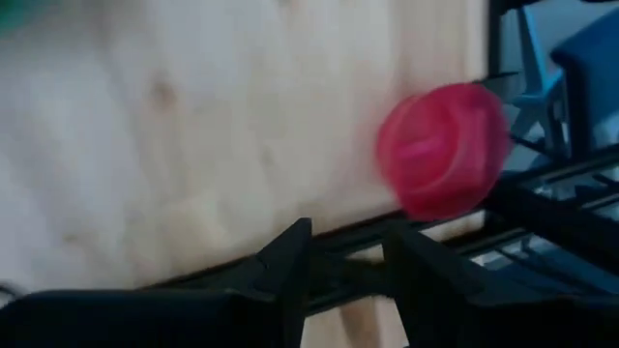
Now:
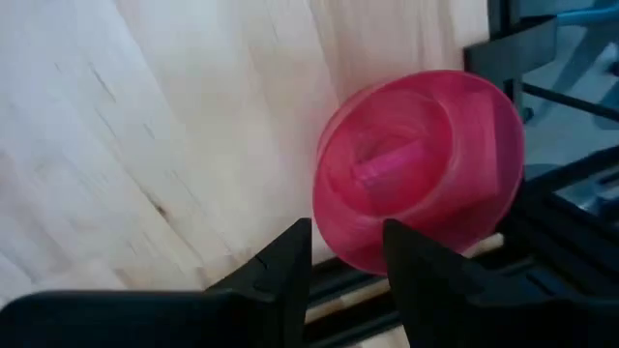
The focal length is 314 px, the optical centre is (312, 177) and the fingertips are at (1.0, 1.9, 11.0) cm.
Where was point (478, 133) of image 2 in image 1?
[475, 137]
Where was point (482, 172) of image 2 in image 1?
[474, 166]
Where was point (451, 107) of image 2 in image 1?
[461, 114]
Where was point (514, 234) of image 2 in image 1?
[493, 211]
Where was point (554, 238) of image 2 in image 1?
[521, 209]
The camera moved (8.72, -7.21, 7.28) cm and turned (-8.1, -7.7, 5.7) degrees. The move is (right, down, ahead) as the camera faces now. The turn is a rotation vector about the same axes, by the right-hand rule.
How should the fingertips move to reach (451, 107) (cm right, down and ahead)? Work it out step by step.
Same point in image 1: (461, 114)
Lens distortion: small
Corrected for the turn = (461, 114) rotated by (8.1, 7.7, -5.7) degrees = (515, 40)
Shift in y = 40 − 107 = -67 px
Pixels from centre = 40 − 177 = -137 px
Depth = (focal length × move down − pixels from centre × move ahead) / shift = (314 × (-7.21) − (-137) × 7.28) / (-67) = (-2263.94 − (-997.36)) / (-67) = -1266.58 / (-67) = 18.9 cm
Right of the camera = (x − centre x) × depth / focal length = (451 − 312) × 18.9 / 314 = 8.4 cm
Down from the camera = (y − centre y) × depth / focal length = (107 − 177) × 18.9 / 314 = -4.2 cm
From the fingertips = (right, down, depth) − fingertips = (8.4, -4.2, 18.9) − (1.0, 1.9, 11.0) = (7.4, -6.1, 7.9) cm
Between the fingers? no
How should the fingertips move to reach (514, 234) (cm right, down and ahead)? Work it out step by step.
Same point in image 1: (493, 211)
Lens distortion: small
Corrected for the turn = (493, 211) rotated by (8.1, 7.7, -5.7) degrees = (555, 146)
Shift in y = 146 − 234 = -88 px
Pixels from centre = 146 − 177 = -31 px
Depth = (focal length × move down − pixels from centre × move ahead) / shift = (314 × (-7.21) − (-31) × 7.28) / (-88) = (-2263.94 − (-225.68)) / (-88) = -2038.26 / (-88) = 23.2 cm
Right of the camera ≈ 15.1 cm
Down from the camera ≈ 4.3 cm
From the fingertips = (right, down, depth) − fingertips = (15.1, 4.3, 23.2) − (1.0, 1.9, 11.0) = (14.1, 2.4, 12.2) cm
Between the fingers? no
